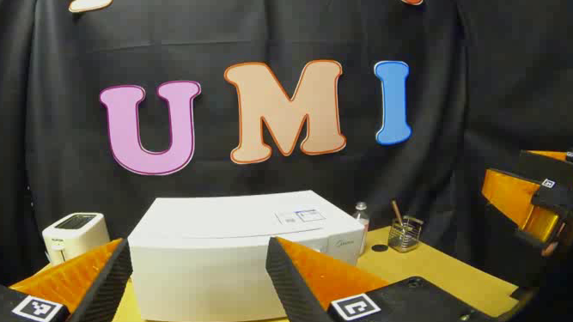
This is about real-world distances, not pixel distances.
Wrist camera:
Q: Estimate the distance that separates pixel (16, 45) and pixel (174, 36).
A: Straight line: 22.6 inches.
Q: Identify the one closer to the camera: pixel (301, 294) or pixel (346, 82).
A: Pixel (301, 294), I think.
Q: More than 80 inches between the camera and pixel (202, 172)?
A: no
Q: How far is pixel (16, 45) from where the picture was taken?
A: About 19.2 inches.
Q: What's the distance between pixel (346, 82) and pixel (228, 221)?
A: That's roughly 24.1 inches.
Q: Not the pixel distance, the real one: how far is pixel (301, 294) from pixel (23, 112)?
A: Just about 38.3 inches.
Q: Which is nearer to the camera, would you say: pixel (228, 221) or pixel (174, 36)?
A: Going with pixel (228, 221).
